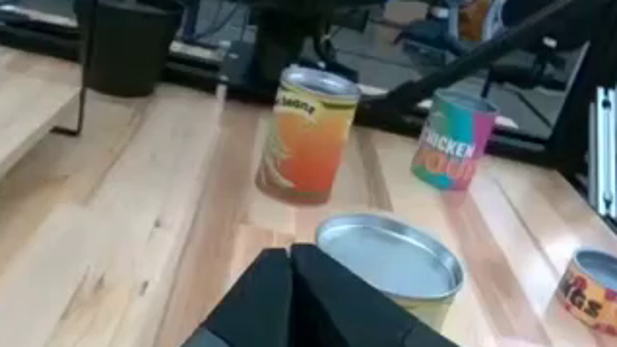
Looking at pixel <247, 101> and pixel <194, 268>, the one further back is pixel <247, 101>.
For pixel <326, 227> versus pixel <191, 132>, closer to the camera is pixel <326, 227>.
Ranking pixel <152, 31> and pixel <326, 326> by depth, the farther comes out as pixel <152, 31>.
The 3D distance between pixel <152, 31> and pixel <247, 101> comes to 0.152 m.
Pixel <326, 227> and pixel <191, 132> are 0.355 m apart.
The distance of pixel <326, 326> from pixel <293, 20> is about 0.660 m.
